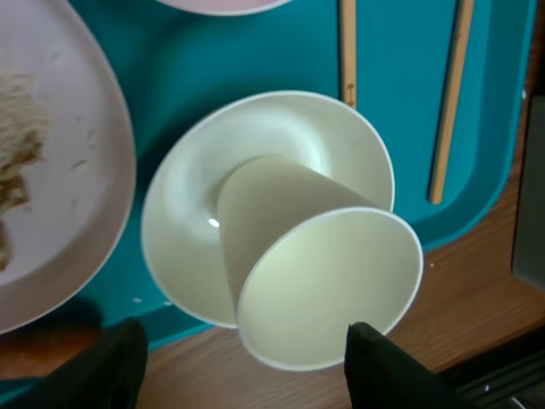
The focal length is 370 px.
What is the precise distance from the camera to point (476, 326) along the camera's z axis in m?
0.345

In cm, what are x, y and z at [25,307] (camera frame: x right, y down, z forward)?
(-12.6, 5.2, 17.8)

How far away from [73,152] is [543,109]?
28.4 centimetres

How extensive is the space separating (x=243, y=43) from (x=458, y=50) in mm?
124

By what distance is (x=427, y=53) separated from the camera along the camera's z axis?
8.30 inches

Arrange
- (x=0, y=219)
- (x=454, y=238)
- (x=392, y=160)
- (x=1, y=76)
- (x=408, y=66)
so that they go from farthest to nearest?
(x=454, y=238) → (x=392, y=160) → (x=408, y=66) → (x=0, y=219) → (x=1, y=76)

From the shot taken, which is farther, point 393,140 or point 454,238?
point 454,238

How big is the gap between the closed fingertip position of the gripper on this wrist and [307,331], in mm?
72

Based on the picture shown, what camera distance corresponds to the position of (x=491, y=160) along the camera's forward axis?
0.819 ft

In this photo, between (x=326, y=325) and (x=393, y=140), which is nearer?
(x=326, y=325)

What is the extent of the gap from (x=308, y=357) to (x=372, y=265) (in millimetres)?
48

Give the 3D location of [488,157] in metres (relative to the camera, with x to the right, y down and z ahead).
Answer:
(0.141, -0.031, 0.250)

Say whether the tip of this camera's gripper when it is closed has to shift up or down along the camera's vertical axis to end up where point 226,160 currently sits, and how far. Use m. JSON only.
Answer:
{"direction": "up", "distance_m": 0.057}

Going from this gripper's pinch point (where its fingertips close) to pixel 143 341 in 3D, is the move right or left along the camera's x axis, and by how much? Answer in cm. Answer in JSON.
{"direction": "left", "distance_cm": 2.6}

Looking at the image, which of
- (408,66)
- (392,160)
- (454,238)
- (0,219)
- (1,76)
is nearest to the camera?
(1,76)

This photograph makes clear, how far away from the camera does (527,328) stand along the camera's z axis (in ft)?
1.227

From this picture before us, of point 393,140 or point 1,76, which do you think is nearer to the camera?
point 1,76

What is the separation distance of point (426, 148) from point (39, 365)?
25.3 centimetres

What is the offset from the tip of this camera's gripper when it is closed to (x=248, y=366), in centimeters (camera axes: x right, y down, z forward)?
(-1.1, 8.7, 17.9)

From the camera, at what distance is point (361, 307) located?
164mm

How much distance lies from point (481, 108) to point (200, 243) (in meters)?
0.193

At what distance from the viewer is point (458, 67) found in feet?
0.713

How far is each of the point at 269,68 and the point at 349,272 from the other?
0.106 meters

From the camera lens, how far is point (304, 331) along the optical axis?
0.160 metres

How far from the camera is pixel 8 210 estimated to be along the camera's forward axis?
16.2cm

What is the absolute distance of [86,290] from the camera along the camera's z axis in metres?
0.200

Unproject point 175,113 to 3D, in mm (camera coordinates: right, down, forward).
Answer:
(-48, -45, 178)
